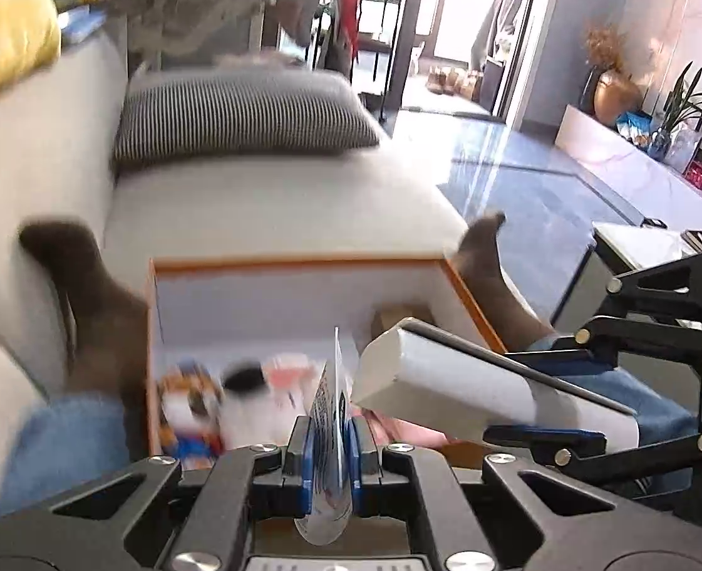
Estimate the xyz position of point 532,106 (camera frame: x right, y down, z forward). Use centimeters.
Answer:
(107.2, -106.5, 248.1)

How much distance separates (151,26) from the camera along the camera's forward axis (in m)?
1.07

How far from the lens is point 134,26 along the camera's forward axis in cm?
105.6

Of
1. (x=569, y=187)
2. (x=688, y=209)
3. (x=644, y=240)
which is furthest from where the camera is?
(x=569, y=187)

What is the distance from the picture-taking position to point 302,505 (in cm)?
9.3

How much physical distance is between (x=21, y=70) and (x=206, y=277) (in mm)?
366

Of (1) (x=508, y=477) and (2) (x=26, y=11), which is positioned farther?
(2) (x=26, y=11)

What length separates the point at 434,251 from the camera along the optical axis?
0.66 m

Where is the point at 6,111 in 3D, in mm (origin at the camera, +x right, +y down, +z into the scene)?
(-376, -202, 390)

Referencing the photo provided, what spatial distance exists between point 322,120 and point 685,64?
2.18 m

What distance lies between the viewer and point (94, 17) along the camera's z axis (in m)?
0.73

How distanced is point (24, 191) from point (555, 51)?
106.55 inches

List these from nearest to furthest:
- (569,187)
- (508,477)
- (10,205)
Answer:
(508,477) → (10,205) → (569,187)

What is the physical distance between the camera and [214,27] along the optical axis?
1.11 m

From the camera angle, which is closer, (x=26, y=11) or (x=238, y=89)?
(x=26, y=11)

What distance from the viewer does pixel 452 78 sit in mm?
2936

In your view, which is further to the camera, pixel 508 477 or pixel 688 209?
pixel 688 209

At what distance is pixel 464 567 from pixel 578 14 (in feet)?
9.59

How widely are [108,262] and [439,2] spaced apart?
3.34 meters

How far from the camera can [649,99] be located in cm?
202.2

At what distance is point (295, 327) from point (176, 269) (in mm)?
131

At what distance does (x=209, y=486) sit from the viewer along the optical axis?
0.08m

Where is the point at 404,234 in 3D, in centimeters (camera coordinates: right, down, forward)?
(7.8, -7.5, 68.1)
